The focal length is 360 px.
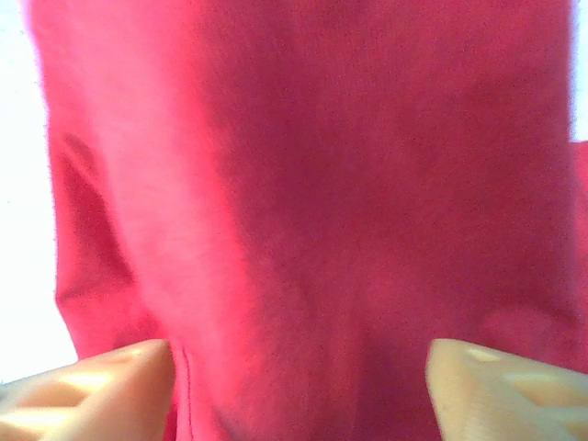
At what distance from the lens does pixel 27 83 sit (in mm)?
296

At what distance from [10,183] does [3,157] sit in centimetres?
2.6

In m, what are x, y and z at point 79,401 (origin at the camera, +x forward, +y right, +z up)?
(0.073, -0.044, -0.036)

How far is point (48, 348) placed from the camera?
8.31 inches

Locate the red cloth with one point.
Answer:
(349,184)

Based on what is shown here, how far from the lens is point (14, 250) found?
0.774 ft

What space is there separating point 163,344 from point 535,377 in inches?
3.21

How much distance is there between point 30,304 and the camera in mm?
221

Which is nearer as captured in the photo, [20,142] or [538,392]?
[538,392]

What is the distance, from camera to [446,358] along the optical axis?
0.082 meters

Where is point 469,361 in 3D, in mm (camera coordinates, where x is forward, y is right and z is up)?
(75, 37, -29)

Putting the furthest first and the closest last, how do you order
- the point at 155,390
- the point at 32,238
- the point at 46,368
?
the point at 32,238
the point at 46,368
the point at 155,390

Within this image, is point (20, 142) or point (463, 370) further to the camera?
point (20, 142)

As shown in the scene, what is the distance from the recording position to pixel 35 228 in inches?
9.56

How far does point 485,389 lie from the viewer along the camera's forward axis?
0.066m

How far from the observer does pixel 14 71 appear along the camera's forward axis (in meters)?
0.302
